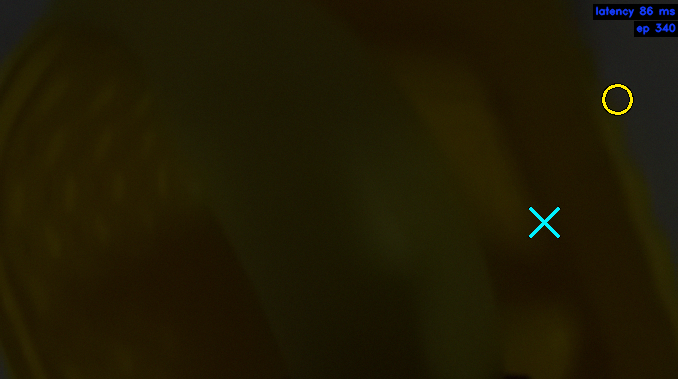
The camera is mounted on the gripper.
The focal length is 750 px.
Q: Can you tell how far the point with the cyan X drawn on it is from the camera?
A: 26.1 cm
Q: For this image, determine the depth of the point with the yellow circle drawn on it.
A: 25.4 cm
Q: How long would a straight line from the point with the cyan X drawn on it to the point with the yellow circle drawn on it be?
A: 5.3 cm
